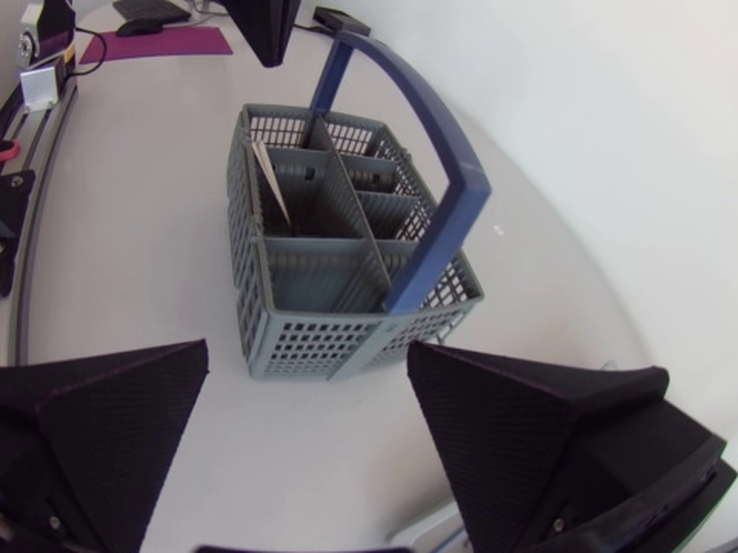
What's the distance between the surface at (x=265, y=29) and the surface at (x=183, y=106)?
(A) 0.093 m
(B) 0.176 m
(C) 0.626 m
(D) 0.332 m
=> D
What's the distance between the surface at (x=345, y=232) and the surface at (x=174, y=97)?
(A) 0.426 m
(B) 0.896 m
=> A
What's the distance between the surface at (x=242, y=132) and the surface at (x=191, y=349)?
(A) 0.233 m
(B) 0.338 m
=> A
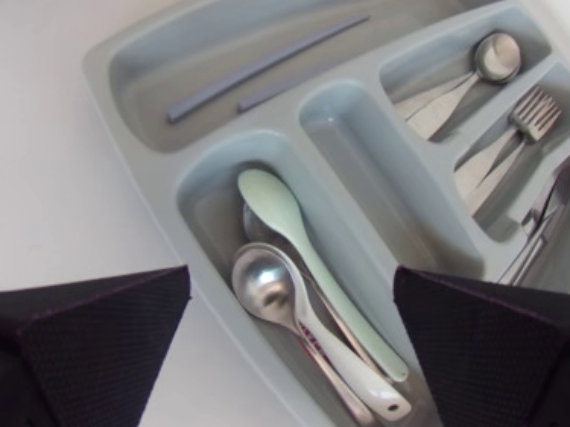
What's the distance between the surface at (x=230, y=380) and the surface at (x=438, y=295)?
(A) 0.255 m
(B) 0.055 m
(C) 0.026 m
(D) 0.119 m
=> D
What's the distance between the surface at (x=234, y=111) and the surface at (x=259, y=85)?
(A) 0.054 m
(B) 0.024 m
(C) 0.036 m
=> B
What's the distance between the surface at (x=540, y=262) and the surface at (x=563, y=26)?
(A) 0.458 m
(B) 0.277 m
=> A
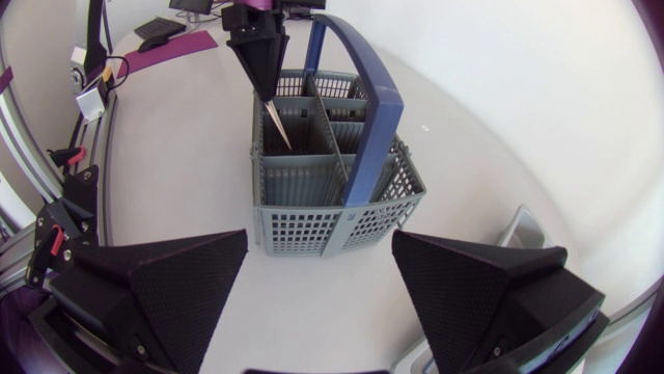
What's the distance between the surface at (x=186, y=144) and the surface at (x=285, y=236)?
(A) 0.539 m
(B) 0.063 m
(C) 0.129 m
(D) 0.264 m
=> D
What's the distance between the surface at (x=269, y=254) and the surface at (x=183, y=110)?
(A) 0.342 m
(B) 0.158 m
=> A
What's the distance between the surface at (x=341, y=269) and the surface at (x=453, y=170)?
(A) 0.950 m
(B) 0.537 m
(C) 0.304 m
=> C
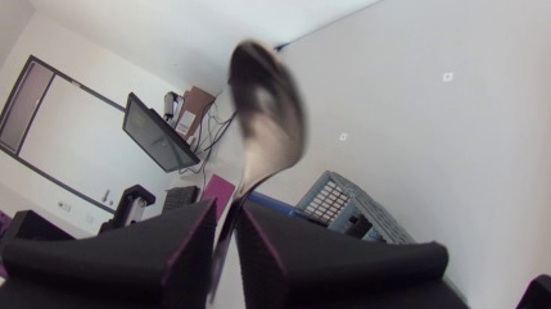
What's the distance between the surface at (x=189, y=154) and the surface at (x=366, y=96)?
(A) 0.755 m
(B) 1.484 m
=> A
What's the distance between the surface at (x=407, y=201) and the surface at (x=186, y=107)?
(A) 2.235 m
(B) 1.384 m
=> A
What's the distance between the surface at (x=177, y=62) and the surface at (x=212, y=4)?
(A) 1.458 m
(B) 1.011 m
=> B
